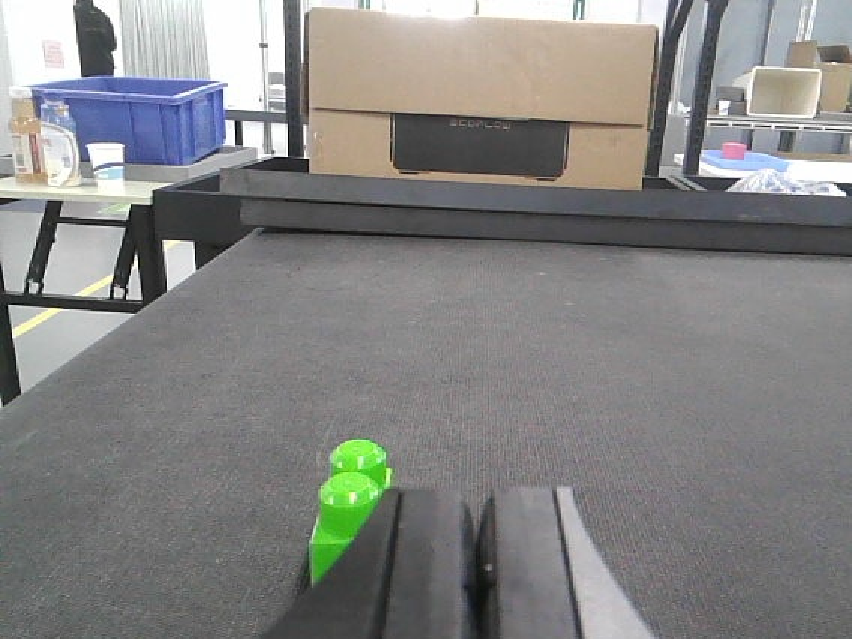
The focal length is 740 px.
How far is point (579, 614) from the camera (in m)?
0.082
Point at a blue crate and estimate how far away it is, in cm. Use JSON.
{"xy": [128, 117], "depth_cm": 147.0}
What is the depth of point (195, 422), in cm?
49.0
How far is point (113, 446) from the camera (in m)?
0.456
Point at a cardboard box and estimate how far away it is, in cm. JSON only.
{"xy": [480, 90], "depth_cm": 96.3}
